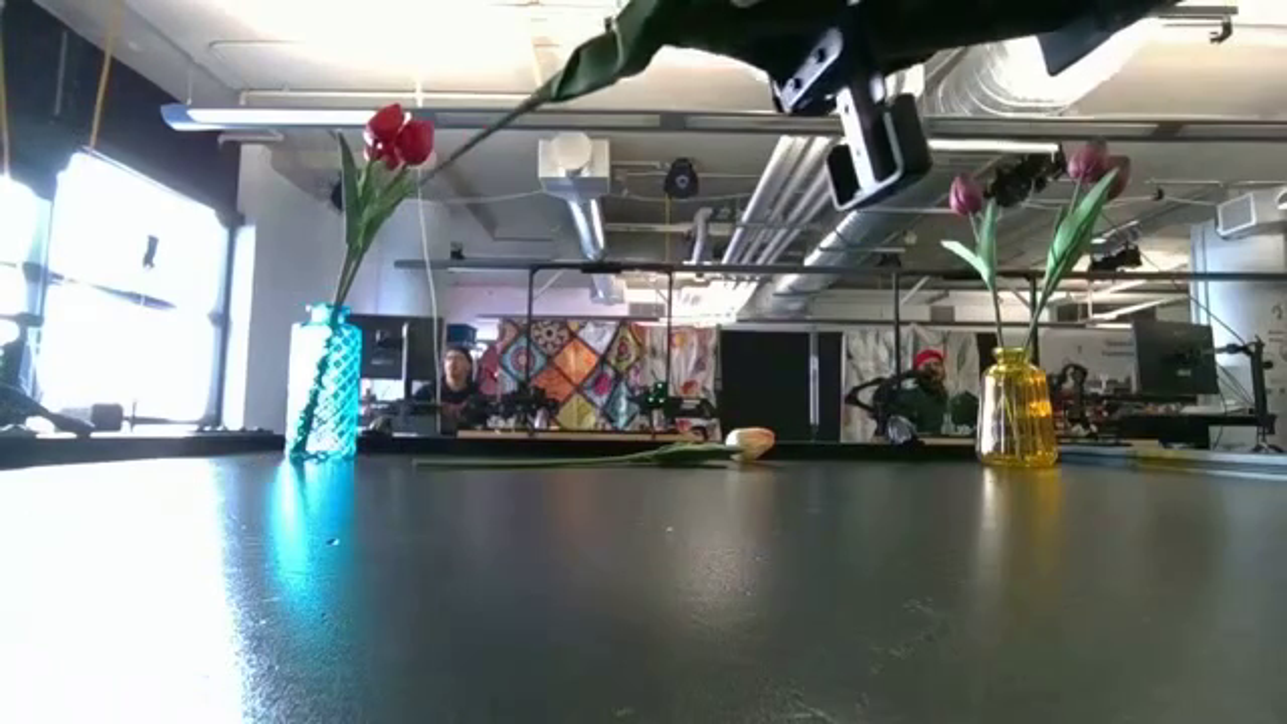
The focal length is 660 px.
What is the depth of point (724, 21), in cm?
26.6
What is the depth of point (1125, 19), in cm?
33.2
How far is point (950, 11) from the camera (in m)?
0.283
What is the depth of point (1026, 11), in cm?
29.6
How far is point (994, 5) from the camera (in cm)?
28.8
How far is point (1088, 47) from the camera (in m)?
0.306
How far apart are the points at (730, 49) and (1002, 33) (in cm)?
13.4
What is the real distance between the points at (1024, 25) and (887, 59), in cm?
6.1
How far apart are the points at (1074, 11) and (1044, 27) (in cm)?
1.3
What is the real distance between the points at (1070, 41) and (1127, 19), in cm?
5.0
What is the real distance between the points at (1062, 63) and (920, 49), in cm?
7.9
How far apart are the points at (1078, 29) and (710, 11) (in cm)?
18.2
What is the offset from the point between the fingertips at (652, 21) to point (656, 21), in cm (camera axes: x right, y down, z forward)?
0.2, 0.3, -0.6
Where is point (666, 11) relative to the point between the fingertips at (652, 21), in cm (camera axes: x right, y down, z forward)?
0.6, -0.3, -0.3
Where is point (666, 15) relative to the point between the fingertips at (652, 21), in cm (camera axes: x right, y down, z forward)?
0.6, 0.1, -0.6
